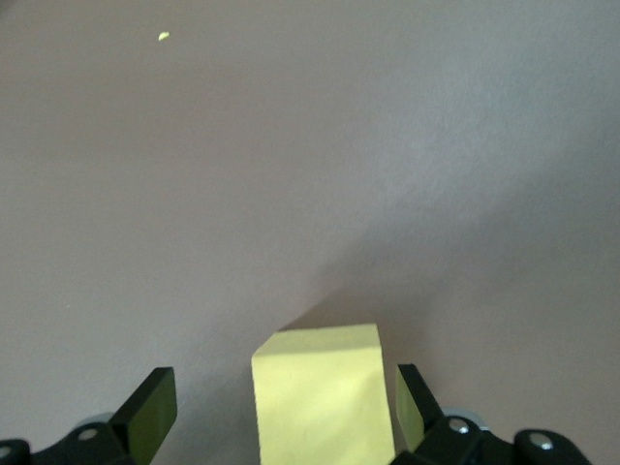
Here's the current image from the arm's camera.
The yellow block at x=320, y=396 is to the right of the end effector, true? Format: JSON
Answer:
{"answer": true}
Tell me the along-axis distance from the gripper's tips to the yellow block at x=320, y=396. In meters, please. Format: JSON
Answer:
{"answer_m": 0.012}
